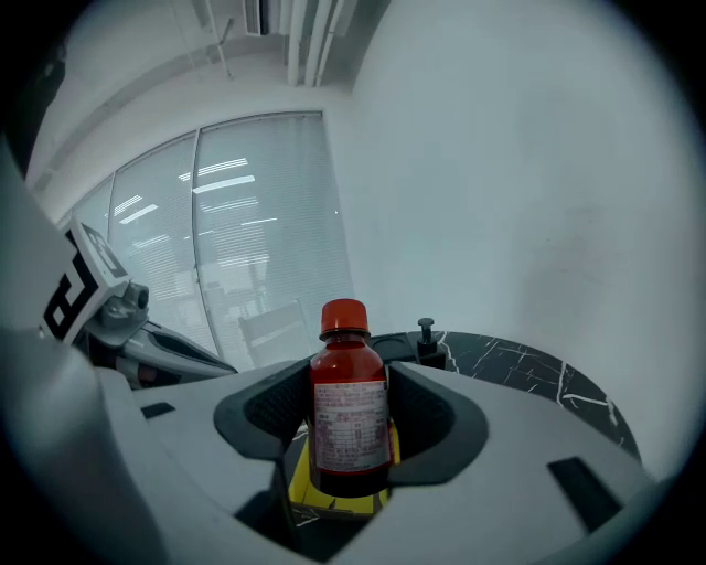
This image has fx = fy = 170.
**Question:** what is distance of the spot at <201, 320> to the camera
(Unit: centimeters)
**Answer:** 98.4 centimeters

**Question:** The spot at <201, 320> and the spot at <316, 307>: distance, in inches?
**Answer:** 35.6 inches

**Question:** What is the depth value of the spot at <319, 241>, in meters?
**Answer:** 1.178 meters

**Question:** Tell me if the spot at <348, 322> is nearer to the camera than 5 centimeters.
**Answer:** no

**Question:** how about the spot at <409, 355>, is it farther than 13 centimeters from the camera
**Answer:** yes

